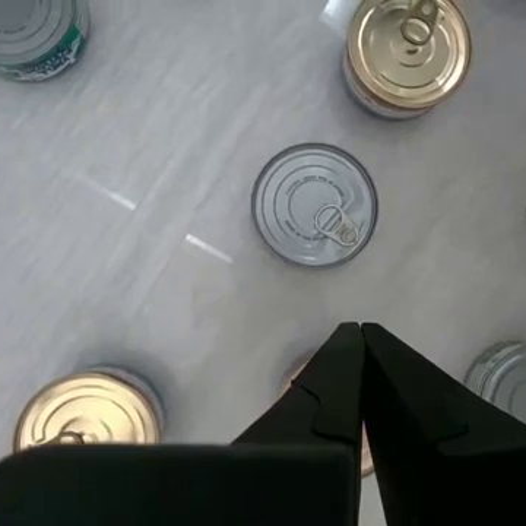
Sideways move to line up with the gold-topped can @ (409,48), please. Report lengths in millimetres.
The left/right gap between the gripper fingers and the gold-topped can @ (409,48) measures 56 millimeters to the right.
left/right distance from the fingertips to the gold-topped tin @ (94,408)
Report lengths in millimetres.
The horizontal offset in the image from the tool tip to the gold-topped tin @ (94,408) is 144 millimeters to the left.
What left-right shift would put the TCP in line with the silver tin @ (314,199)? Report lengths in millimetres.
To line the gripper up with the silver tin @ (314,199), it needs to move 8 millimeters to the left.
With 80 millimeters more along my pointing direction, would I still be short of the gold-topped tin @ (94,408)? Reply YES or NO.
YES
How far must I push the gripper forward so the fingertips line up with the gold-topped can @ (409,48)? Report lengths in millimetres.
Along where the gripper points, the separation between its tips and the gold-topped can @ (409,48) is 254 millimeters.
what is distance of the silver tin @ (314,199) to the camera
Report lengths in millimetres.
The silver tin @ (314,199) appears at a camera distance of 319 millimeters.
